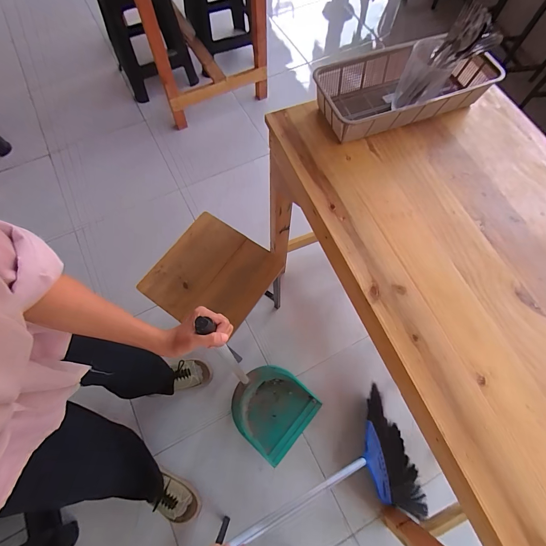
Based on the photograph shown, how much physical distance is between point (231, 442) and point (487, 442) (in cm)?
82.3

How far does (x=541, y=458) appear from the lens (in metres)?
0.40

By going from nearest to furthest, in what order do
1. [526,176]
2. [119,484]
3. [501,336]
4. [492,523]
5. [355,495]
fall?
[492,523] < [501,336] < [526,176] < [119,484] < [355,495]

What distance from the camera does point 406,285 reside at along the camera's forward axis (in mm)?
483

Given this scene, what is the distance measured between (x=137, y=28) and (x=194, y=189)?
0.84 m

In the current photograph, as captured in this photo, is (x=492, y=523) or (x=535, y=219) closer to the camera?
(x=492, y=523)

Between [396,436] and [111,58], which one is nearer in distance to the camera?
[396,436]

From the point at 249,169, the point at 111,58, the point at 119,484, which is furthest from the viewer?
the point at 111,58

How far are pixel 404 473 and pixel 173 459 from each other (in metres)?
0.77

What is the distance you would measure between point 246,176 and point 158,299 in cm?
87.2

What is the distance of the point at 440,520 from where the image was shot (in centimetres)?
83.2

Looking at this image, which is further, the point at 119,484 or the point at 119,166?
the point at 119,166

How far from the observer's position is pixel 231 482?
97.7 cm

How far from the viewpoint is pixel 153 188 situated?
4.809 feet

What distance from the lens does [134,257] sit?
55.80 inches

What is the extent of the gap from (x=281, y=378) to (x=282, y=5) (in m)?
2.57

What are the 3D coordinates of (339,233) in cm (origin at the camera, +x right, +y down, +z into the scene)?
(11.3, -6.7, 52.0)

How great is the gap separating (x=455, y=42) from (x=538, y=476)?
662mm

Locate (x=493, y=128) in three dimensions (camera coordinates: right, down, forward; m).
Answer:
(0.444, -0.292, 0.616)

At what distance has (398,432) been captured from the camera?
1.05 meters

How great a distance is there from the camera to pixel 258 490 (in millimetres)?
961

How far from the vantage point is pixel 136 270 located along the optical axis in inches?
55.63

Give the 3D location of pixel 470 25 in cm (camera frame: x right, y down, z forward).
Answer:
(29.8, -37.3, 46.0)
